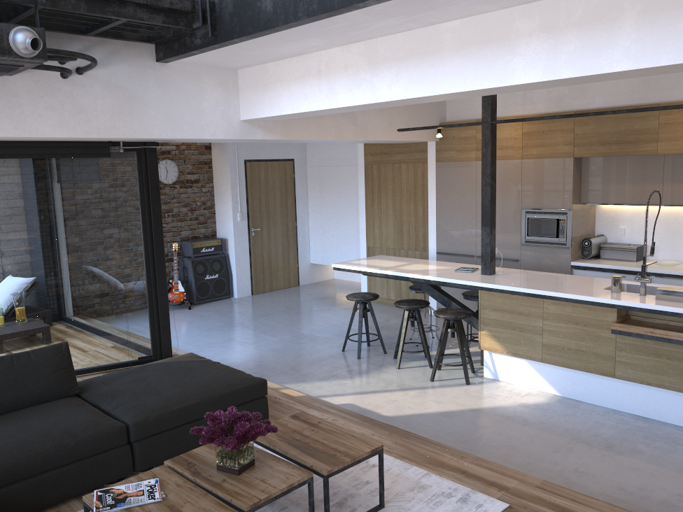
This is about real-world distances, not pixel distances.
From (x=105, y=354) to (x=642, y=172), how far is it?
5.56 m

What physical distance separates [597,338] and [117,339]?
4166 millimetres

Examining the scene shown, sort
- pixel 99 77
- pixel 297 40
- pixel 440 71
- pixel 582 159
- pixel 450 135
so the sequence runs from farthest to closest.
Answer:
1. pixel 450 135
2. pixel 582 159
3. pixel 99 77
4. pixel 297 40
5. pixel 440 71

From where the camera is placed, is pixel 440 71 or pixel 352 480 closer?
pixel 352 480

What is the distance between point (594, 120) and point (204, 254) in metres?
5.67

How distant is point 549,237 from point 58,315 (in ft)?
16.7

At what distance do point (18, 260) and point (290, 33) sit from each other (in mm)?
3045

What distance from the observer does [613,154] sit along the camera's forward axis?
633 cm

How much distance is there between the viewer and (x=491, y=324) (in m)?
5.54

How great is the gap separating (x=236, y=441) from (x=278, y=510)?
2.07ft

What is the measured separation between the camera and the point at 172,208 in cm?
925

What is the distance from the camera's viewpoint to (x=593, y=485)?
3.78 meters

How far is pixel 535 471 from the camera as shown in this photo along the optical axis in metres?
3.98

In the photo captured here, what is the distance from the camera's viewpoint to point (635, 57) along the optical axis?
10.6 ft

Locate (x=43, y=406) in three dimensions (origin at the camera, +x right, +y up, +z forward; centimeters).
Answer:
(-184, -93, 381)

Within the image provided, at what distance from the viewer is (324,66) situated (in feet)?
15.9

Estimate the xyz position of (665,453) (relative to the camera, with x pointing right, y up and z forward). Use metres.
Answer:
(2.17, -1.33, 4.16)

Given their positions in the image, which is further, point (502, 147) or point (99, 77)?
point (502, 147)

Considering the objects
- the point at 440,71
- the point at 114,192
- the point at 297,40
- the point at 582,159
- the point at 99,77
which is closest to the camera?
the point at 440,71

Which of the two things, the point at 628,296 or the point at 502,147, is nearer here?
the point at 628,296

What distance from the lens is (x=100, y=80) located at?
4762 mm

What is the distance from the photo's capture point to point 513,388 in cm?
544

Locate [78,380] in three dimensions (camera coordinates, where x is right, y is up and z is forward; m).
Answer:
(-2.35, -1.11, 5.50)
